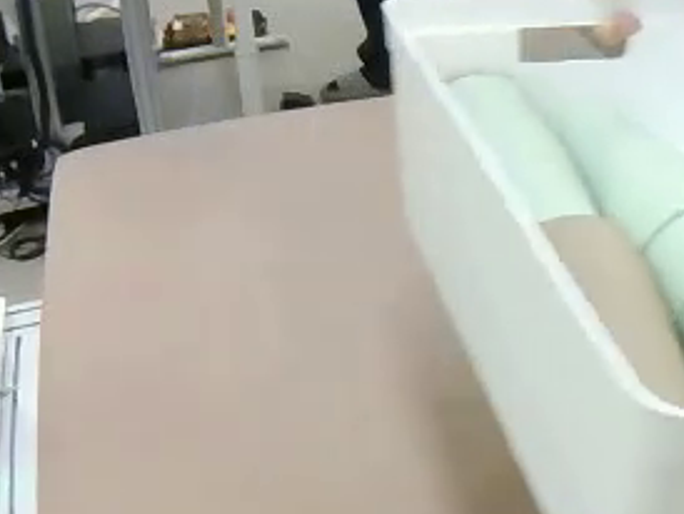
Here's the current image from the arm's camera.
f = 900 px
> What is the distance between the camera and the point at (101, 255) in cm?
87.2 centimeters
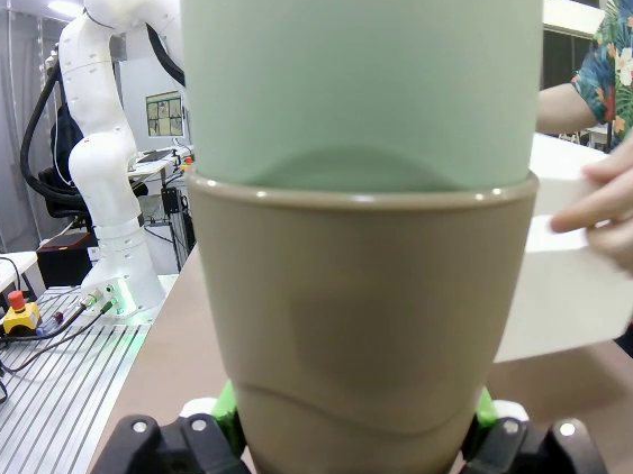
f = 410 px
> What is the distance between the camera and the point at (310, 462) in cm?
8.3 centimeters
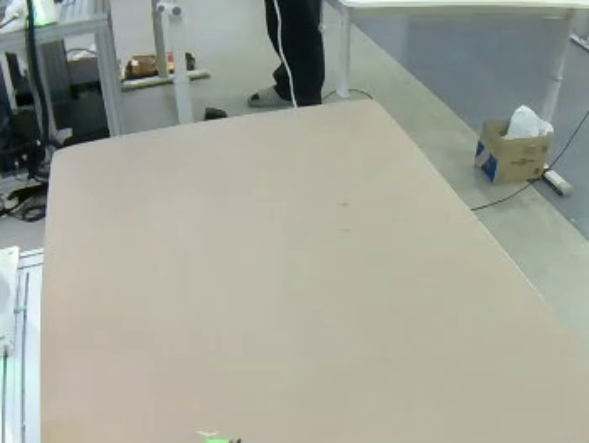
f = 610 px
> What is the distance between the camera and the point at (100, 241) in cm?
80.5 centimeters
